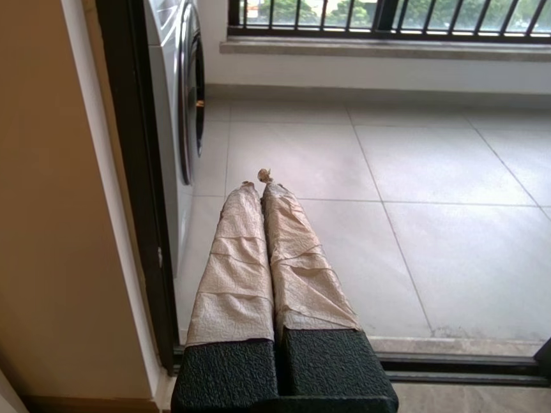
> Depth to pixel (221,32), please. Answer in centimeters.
About 187.8 cm
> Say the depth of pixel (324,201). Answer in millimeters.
About 1608 mm
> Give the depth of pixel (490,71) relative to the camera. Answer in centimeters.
About 206.6 cm
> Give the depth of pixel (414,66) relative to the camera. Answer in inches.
About 80.0 in
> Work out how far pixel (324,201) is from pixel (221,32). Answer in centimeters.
About 91.6 cm
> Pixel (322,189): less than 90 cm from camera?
No
